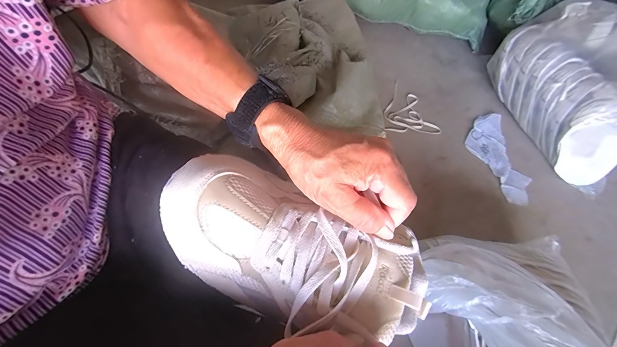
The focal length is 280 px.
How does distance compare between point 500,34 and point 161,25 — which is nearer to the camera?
point 161,25

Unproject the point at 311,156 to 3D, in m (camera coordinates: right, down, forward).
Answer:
(0.002, -0.012, 0.200)

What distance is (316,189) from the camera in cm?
20.2

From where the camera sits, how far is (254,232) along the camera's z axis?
206 millimetres

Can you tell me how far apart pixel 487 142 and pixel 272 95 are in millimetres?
799

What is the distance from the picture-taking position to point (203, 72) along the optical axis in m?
0.226

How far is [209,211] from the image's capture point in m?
0.198

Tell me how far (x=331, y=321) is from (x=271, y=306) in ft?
0.171

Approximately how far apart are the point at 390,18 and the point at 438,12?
0.164m

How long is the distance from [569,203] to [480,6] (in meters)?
0.726

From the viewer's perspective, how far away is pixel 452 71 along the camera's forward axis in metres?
1.010

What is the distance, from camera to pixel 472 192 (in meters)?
0.708

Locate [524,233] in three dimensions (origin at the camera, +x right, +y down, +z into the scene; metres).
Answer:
(0.502, 0.138, 0.643)

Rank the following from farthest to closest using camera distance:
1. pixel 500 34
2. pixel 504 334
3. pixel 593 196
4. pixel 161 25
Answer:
pixel 500 34 > pixel 593 196 > pixel 504 334 > pixel 161 25

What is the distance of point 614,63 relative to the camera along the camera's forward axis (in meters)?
0.627

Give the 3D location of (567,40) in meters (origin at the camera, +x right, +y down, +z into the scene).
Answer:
(0.678, -0.347, 0.723)

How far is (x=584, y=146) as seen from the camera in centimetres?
68.2

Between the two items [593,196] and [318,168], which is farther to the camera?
[593,196]

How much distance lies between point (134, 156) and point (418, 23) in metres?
1.122

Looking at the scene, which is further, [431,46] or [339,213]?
[431,46]

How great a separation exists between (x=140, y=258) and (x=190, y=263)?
0.062 meters

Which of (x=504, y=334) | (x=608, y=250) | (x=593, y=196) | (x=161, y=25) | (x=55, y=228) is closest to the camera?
(x=55, y=228)

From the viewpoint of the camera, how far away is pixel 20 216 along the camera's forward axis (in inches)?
6.95
